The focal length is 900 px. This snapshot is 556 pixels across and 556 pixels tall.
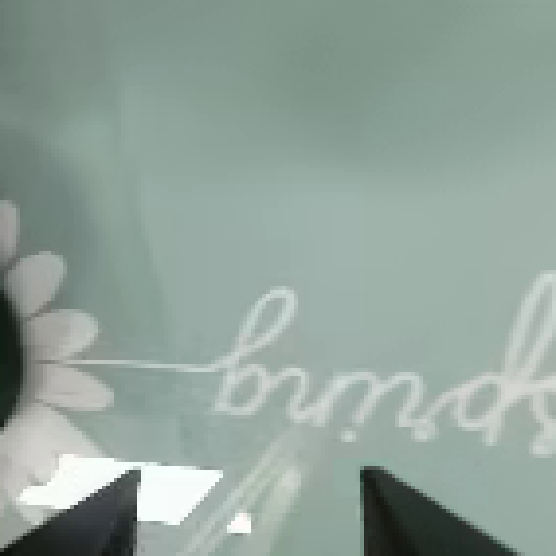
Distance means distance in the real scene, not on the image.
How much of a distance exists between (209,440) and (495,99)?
0.421 feet

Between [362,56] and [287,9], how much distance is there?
0.070 ft

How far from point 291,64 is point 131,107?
0.156 ft

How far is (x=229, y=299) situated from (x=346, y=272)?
0.117 feet

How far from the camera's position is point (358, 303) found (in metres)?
0.230

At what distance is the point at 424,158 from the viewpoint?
21.1 cm

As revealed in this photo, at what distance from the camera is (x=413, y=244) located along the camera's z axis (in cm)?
21.9

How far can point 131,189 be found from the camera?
246mm

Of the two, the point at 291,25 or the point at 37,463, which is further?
the point at 37,463

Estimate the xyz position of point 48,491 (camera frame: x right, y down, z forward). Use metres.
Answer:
(-0.078, 0.073, 0.302)

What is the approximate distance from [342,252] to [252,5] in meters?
0.063

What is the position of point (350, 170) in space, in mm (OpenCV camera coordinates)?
(17, -26, 219)

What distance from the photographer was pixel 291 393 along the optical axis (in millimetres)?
247

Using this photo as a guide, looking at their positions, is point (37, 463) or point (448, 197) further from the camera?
point (37, 463)

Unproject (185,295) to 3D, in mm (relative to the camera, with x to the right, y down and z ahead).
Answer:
(-26, 5, 250)

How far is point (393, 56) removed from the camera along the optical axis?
0.206 metres

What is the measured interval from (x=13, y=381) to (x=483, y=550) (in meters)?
0.178

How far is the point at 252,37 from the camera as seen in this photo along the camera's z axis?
8.63 inches

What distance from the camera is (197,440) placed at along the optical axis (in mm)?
267

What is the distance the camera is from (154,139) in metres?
0.238
